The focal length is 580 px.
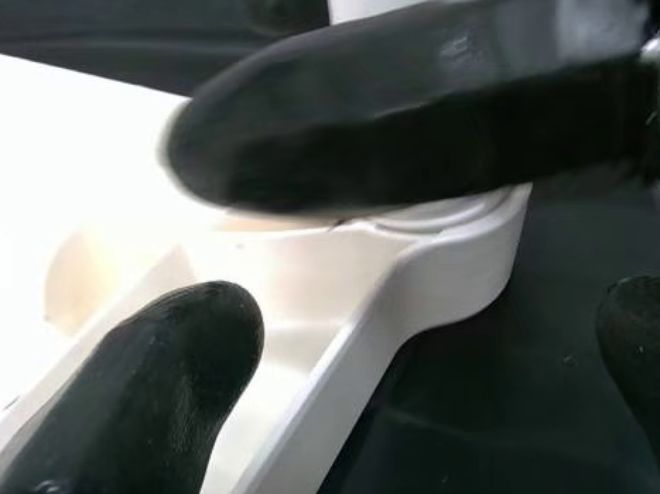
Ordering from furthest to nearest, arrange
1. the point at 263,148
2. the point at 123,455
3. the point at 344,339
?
the point at 344,339, the point at 263,148, the point at 123,455

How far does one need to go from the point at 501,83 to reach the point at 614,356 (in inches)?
1.90

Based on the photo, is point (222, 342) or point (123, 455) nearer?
point (123, 455)

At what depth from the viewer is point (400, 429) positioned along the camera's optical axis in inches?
6.39

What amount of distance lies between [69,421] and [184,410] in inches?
0.62

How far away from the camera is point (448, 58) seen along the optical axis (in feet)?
0.246

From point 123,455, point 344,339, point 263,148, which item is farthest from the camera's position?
point 344,339

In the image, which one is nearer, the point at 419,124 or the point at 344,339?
the point at 419,124

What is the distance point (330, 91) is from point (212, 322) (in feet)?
0.121

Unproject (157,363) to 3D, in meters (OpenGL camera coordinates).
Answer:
(-0.021, -0.014, -0.070)

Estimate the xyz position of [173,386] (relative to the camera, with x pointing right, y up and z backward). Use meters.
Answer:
(-0.019, -0.017, -0.072)

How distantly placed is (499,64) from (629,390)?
2.11 inches

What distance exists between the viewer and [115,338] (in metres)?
0.074

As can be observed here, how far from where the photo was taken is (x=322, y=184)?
0.281 ft

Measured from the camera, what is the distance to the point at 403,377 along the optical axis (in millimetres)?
175

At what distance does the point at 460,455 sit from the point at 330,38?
0.117 meters

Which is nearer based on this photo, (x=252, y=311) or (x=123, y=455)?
(x=123, y=455)

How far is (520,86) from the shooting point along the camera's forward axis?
0.237 feet

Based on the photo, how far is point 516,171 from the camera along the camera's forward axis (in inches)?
3.19

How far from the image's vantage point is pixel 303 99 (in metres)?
0.080

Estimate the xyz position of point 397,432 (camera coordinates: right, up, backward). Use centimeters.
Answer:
(1.9, -5.3, -16.2)

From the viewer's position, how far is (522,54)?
0.238 ft
